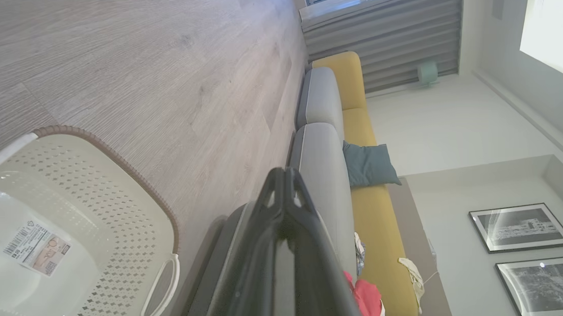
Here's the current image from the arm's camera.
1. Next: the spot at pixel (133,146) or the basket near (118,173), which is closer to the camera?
basket near (118,173)
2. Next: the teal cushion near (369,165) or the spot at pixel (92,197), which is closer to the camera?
spot at pixel (92,197)
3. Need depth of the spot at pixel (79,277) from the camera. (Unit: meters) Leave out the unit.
0.430
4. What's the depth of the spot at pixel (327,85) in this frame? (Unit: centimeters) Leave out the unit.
237.6
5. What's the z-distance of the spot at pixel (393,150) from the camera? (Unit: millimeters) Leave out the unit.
2808
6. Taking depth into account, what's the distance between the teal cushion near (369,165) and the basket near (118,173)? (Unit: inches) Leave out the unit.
75.7
